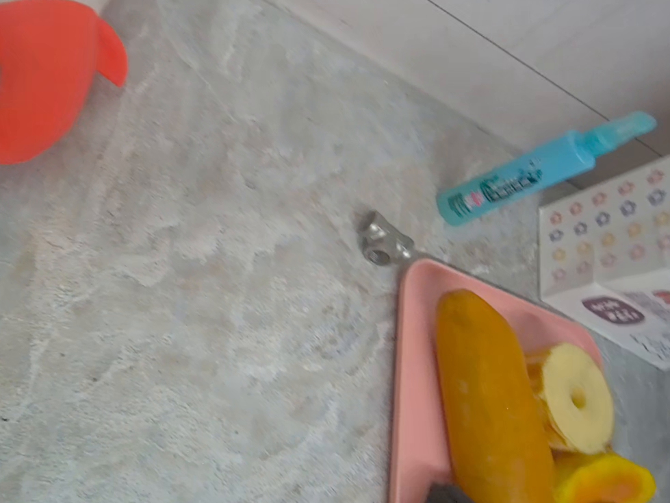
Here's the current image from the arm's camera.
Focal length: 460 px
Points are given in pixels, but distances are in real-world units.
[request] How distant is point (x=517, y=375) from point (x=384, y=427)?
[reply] approximately 11.3 cm
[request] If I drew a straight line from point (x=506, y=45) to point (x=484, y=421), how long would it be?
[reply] approximately 38.0 cm
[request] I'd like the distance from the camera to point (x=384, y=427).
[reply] approximately 41.2 cm
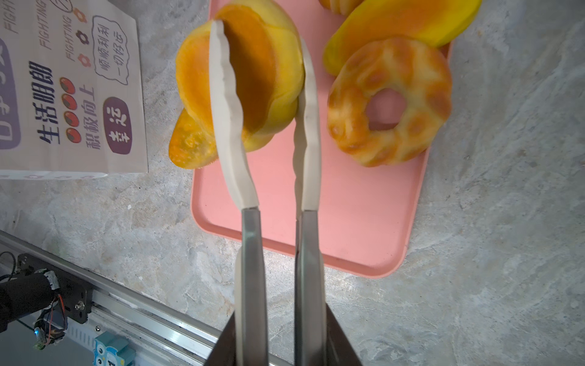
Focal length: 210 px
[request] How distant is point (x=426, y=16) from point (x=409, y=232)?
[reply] approximately 17.7 cm
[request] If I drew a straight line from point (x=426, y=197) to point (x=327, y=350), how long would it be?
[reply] approximately 20.1 cm
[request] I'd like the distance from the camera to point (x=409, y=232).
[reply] approximately 20.9 cm
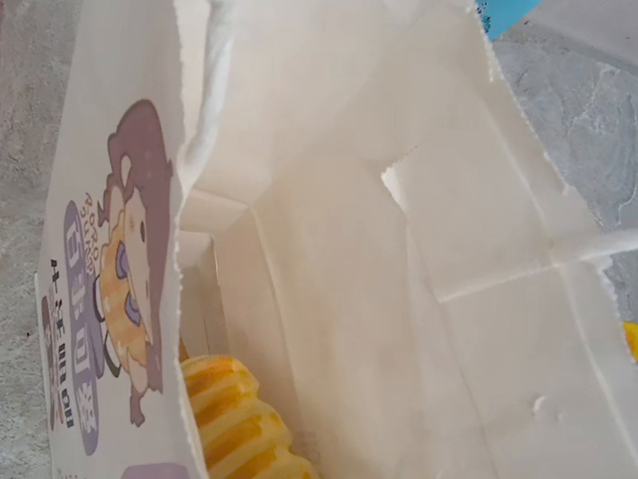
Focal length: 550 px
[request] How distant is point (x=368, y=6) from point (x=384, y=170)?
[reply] approximately 5.6 cm
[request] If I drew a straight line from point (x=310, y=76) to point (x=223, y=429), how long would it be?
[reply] approximately 14.0 cm
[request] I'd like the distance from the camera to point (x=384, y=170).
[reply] approximately 21.7 cm
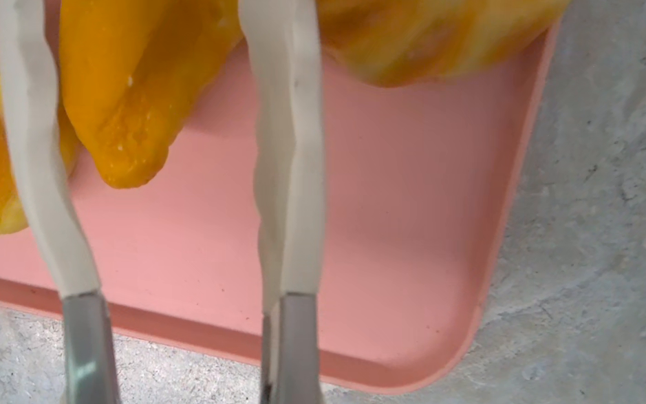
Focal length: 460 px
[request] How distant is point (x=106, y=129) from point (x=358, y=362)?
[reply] approximately 13.6 cm
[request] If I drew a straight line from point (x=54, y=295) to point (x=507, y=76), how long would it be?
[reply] approximately 20.6 cm
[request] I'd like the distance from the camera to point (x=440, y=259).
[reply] approximately 20.4 cm
